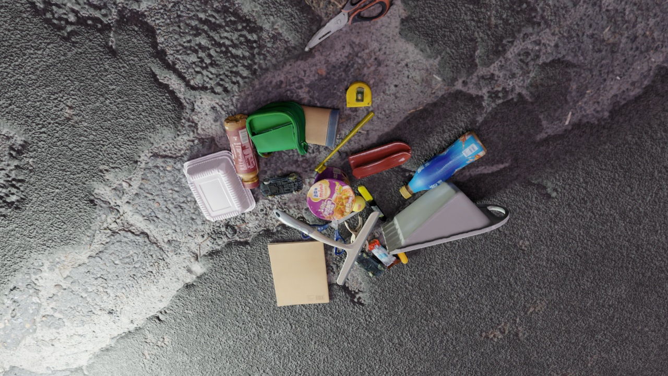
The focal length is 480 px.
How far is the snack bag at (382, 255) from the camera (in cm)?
126.8
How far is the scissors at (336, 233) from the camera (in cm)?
123.9
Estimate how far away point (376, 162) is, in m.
1.08
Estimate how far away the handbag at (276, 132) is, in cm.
107.5
